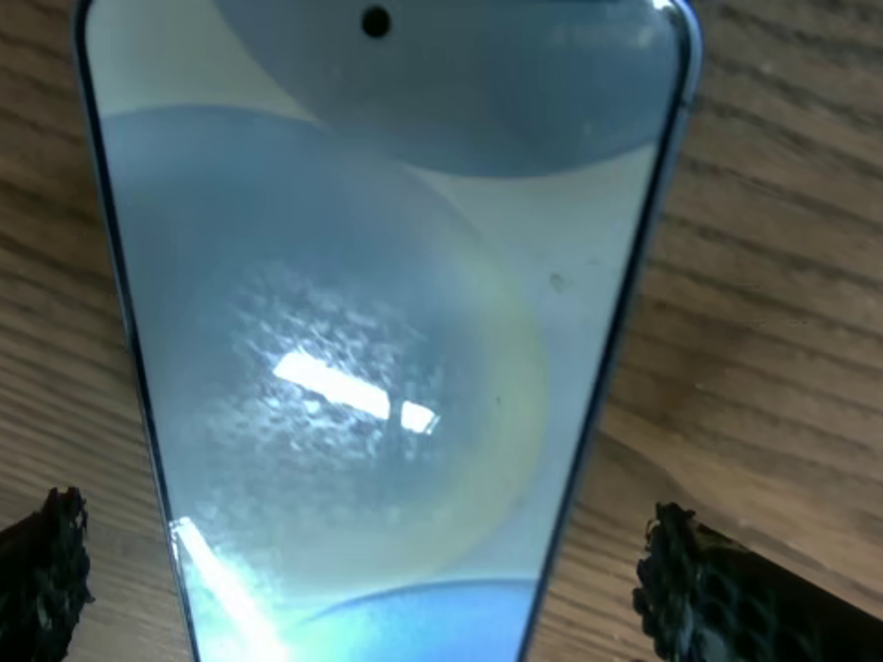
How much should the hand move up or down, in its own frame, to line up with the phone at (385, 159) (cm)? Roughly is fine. You'd move 6 centimetres up.
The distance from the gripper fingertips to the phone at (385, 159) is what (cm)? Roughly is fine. The phone at (385, 159) is 6 centimetres away.
